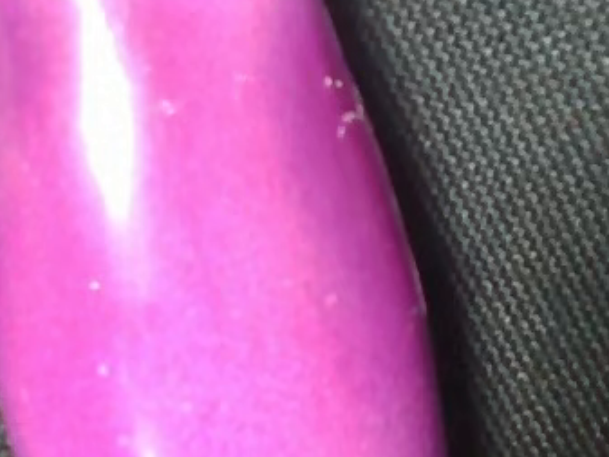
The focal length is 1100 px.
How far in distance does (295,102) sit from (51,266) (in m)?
0.029

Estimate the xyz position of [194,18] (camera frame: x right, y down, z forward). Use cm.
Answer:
(-1.0, -2.0, 10.5)

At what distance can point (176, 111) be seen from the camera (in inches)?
4.12

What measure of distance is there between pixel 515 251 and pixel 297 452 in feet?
0.152

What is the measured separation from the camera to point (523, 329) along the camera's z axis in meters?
0.144

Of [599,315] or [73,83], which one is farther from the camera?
[599,315]

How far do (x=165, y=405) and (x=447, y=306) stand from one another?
0.161 feet

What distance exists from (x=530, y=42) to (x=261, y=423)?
60 millimetres

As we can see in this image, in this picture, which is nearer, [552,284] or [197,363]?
[197,363]

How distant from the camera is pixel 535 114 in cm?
13.9

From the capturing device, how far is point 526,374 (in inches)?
5.73

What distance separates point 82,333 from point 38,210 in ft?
0.042

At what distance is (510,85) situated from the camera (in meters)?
0.137

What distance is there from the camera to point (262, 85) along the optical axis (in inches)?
4.21

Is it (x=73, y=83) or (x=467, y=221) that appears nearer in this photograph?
(x=73, y=83)

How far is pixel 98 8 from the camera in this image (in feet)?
0.340

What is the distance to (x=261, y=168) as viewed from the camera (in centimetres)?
10.7

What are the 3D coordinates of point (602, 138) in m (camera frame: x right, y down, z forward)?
(0.038, -0.011, 0.139)

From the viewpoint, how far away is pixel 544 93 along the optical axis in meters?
0.138

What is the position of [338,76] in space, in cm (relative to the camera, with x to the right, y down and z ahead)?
(0.4, -1.6, 11.4)

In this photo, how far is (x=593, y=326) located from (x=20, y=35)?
8.2cm
